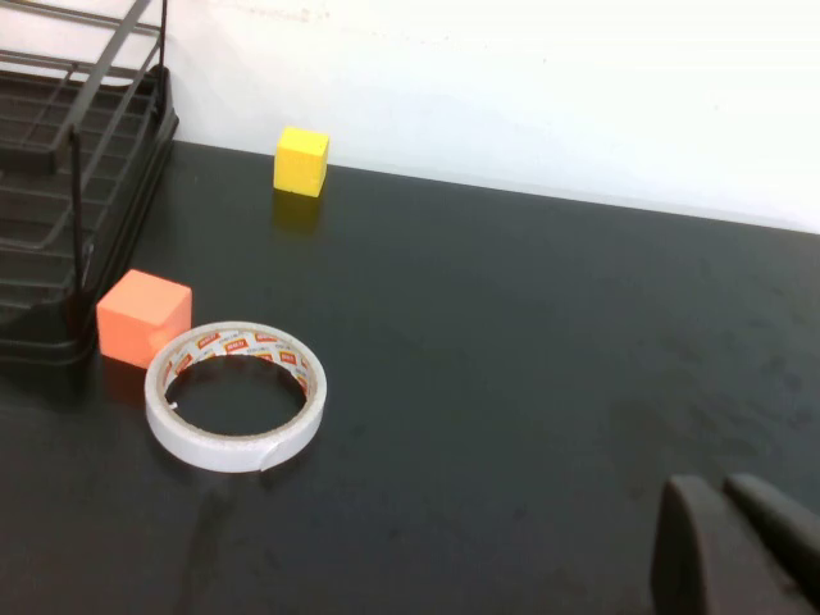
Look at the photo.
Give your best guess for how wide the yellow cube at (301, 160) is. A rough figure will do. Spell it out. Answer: four centimetres
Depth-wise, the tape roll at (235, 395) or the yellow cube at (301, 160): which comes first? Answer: the tape roll
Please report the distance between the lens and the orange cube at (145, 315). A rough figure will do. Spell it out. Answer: forty-two centimetres
